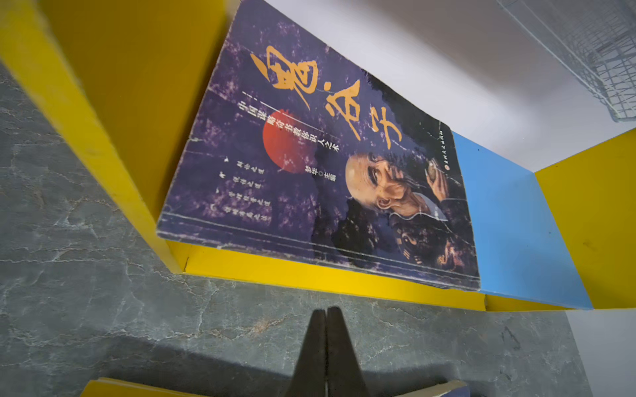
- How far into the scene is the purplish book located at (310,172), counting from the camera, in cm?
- 14.0 centimeters
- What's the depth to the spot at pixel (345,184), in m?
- 0.149 meters
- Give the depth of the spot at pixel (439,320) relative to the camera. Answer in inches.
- 14.1 inches
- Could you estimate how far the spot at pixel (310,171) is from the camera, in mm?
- 140 millimeters
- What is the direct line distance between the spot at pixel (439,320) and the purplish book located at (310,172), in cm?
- 35.5 centimeters
